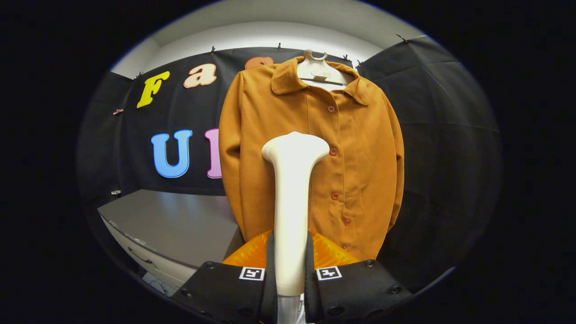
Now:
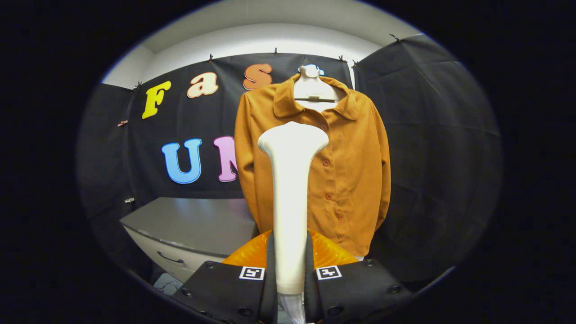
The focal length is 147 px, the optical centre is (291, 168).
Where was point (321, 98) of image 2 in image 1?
[327, 80]
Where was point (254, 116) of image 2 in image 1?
[247, 92]
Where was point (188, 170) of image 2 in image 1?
[175, 163]
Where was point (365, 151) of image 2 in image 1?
[378, 142]
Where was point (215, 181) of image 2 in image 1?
[202, 177]
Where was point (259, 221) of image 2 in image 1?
[243, 224]
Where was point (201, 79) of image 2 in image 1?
[200, 70]
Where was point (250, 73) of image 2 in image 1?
[250, 65]
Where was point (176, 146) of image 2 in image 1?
[166, 136]
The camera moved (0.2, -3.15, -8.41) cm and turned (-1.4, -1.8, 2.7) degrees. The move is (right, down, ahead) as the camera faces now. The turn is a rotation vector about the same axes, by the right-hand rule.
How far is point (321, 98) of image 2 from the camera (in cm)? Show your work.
Same point in image 1: (327, 80)
Lens distortion: too large to triangulate
Depth by eye: about 35.1 cm
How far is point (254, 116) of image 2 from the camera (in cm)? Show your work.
Same point in image 1: (247, 92)
Lens distortion: too large to triangulate
Depth by eye: about 34.2 cm
